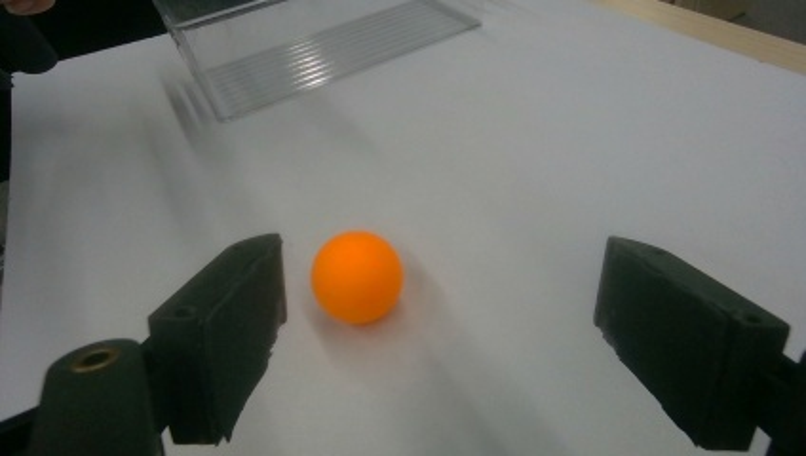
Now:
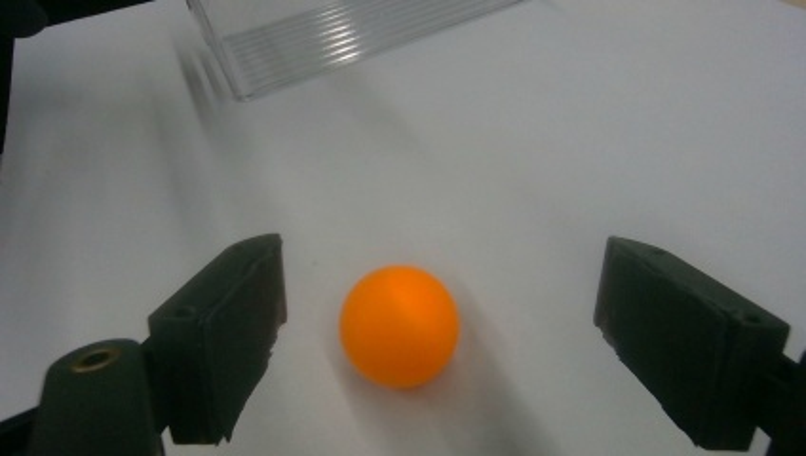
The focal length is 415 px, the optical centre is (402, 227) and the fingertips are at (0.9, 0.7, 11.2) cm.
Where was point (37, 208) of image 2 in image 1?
[46, 218]
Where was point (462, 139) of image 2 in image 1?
[414, 144]
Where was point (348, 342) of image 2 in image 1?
[319, 292]
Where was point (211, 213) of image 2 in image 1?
[204, 215]
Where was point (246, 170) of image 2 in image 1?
[231, 178]
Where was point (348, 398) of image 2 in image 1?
[324, 345]
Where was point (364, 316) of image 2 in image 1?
[331, 273]
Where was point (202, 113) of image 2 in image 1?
[189, 133]
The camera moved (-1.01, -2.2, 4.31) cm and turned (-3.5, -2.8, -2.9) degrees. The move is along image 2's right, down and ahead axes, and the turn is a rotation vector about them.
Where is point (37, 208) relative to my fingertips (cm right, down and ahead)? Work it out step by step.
In image 1: (46, 218)
Lens distortion: small
With the camera's turn undone = (46, 218) rotated by (3.5, 2.8, 2.9) degrees = (80, 177)
Parallax in x = 80 − 37 = 43 px
Pixels from centre = 80 − 402 = -322 px
Depth = (focal length × move right − pixels from centre × move ahead) / parallax = (415 × (-1.01) − (-322) × 4.31) / 43 = (-419.15 − (-1387.82)) / 43 = 968.67 / 43 = 22.5 cm
Right of the camera ≈ -20.0 cm
Down from the camera ≈ -1.1 cm
From the fingertips = (right, down, depth) − fingertips = (-20.0, -1.1, 22.5) − (0.9, 0.7, 11.2) = (-20.9, -1.8, 11.3) cm
Would the fingertips close on that exact spot? no
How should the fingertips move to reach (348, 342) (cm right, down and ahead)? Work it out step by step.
In image 1: (319, 292)
Lens distortion: small
With the camera's turn undone = (319, 292) rotated by (3.5, 2.8, 2.9) degrees = (338, 262)
Parallax in y = 262 − 342 = -80 px
Pixels from centre = 262 − 227 = 35 px
Depth = (focal length × move down − pixels from centre × move ahead) / parallax = (415 × (-2.2) − 35 × 4.31) / (-80) = (-913 − 150.85) / (-80) = -1063.85 / (-80) = 13.3 cm
Right of the camera = (x − centre x) × depth / focal length = (348 − 402) × 13.3 / 415 = -1.7 cm
Down from the camera = (y − centre y) × depth / focal length = (342 − 227) × 13.3 / 415 = 3.7 cm
From the fingertips = (right, down, depth) − fingertips = (-1.7, 3.7, 13.3) − (0.9, 0.7, 11.2) = (-2.6, 3.0, 2.1) cm
Would the fingertips close on that exact spot? no
